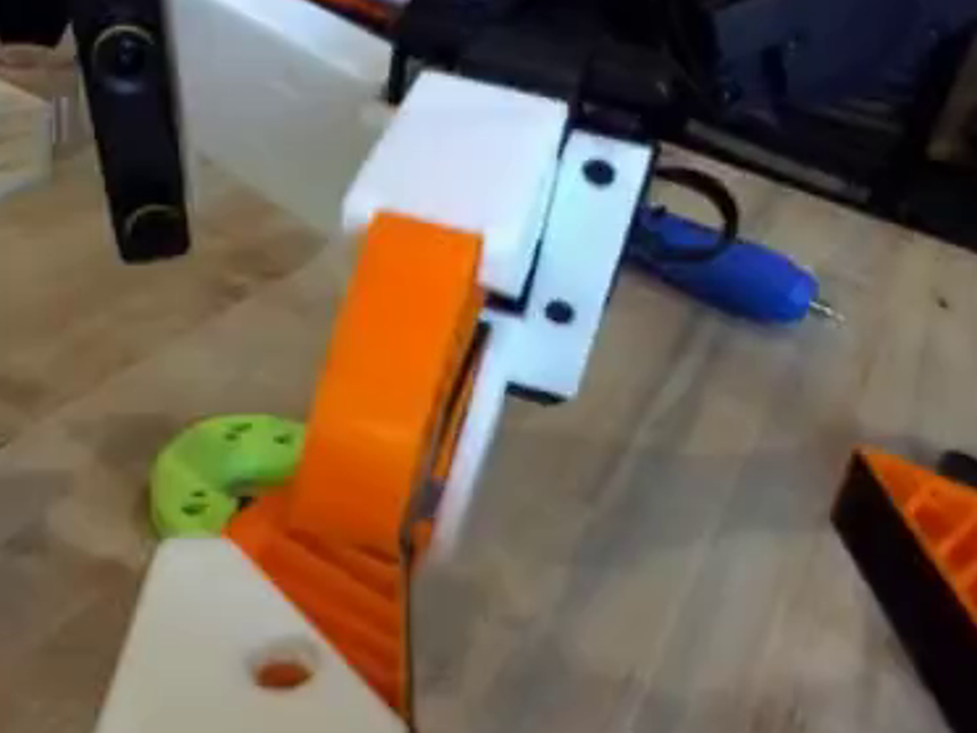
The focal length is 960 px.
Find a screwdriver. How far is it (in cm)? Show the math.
Pixel: (752, 282)
Endpoints: (725, 311), (750, 243)
Apparent size = √((750 - 725)² + (311 - 243)²) = 72 px
Real size ≈ 4.9 cm
Depth = focal length · real size / apparent size = 960 · 4.9 / 72 = 65.3 cm
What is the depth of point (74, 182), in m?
0.623
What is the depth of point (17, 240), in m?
0.552
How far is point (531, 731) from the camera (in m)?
0.349
